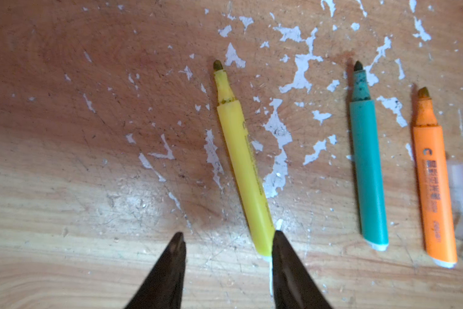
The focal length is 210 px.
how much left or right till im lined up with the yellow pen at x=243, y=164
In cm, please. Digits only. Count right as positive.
+1.3

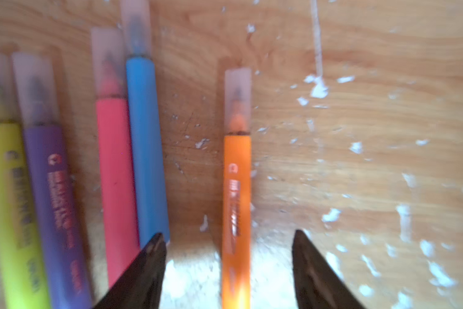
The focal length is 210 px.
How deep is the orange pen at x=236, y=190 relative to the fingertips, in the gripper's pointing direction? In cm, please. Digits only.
2.5

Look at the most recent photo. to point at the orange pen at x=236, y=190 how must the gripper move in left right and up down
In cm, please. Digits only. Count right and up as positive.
[+0.8, +0.7]

